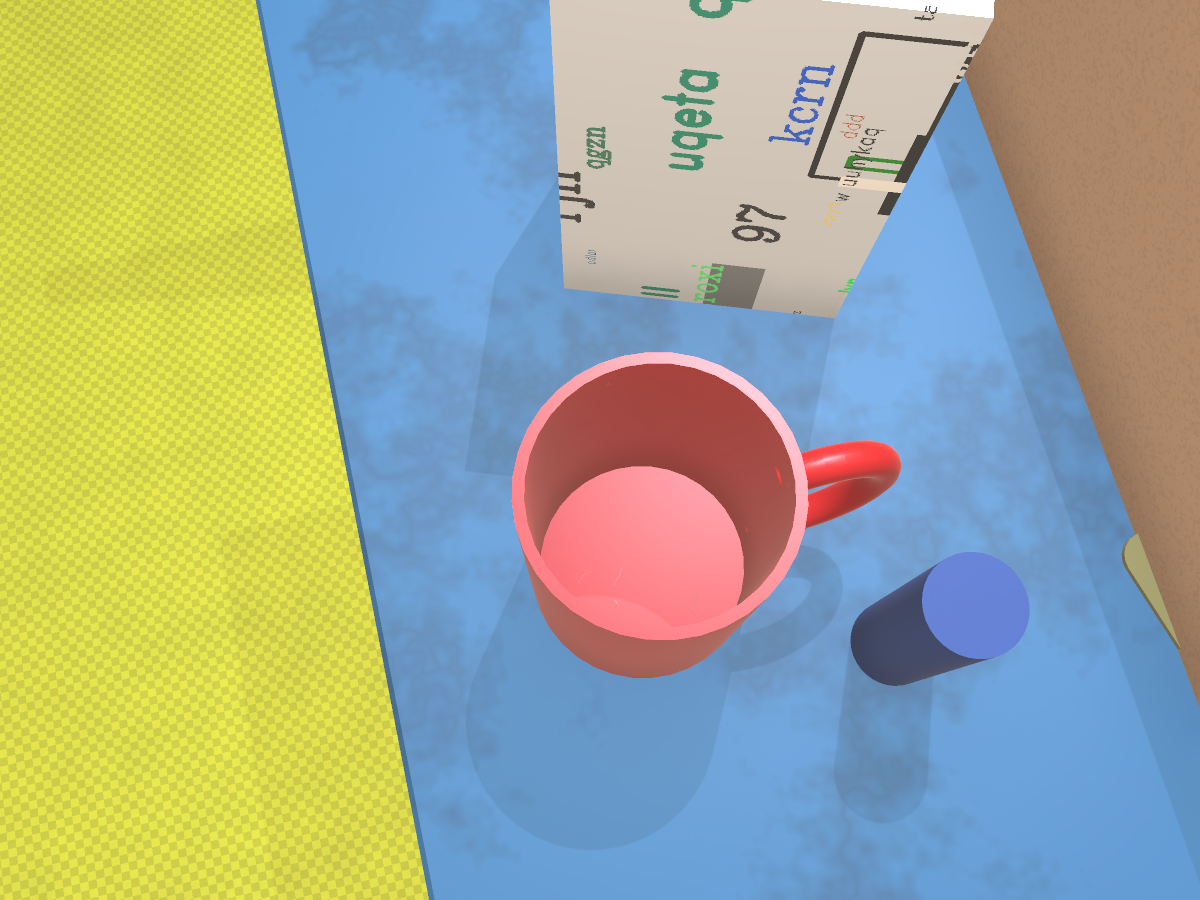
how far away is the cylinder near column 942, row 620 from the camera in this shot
approximately 29.0 cm

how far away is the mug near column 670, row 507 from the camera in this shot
approximately 37.9 cm

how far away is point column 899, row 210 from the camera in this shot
approximately 41.4 cm

